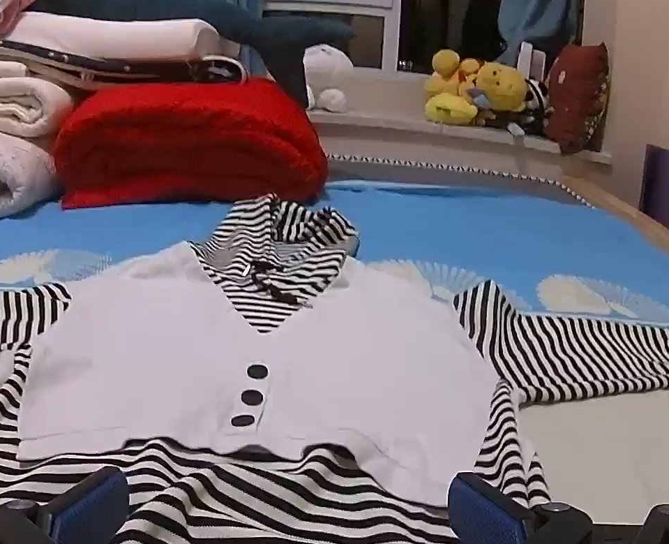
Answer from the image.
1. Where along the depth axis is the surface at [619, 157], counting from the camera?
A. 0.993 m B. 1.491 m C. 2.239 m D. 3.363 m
B
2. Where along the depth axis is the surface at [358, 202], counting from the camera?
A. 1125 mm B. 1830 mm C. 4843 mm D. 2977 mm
A
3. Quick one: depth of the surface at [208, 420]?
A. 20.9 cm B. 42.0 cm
B
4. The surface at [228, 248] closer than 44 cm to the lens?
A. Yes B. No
B
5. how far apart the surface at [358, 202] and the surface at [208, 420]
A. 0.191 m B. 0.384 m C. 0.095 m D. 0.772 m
D
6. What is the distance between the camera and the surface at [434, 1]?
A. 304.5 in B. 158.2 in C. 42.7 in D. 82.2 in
D
